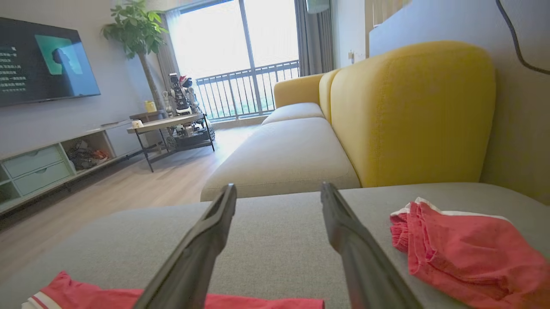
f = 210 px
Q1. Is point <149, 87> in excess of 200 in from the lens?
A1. No

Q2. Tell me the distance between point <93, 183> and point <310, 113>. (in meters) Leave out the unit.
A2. 2.345

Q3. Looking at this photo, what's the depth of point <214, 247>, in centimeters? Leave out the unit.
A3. 8.1

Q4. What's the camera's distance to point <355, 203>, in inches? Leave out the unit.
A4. 17.4

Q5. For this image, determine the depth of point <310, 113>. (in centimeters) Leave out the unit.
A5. 189.9

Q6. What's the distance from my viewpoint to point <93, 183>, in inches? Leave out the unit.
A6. 85.8

